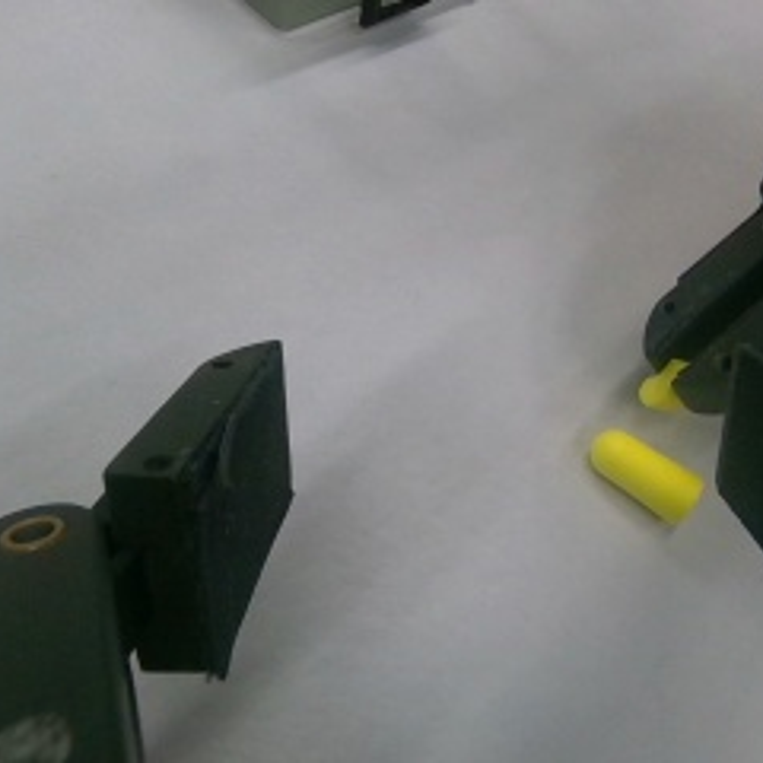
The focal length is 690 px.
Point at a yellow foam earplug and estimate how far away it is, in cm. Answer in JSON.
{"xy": [646, 475], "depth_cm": 15.3}
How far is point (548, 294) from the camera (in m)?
0.182
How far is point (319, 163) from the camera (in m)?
0.178
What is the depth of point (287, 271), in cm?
15.9
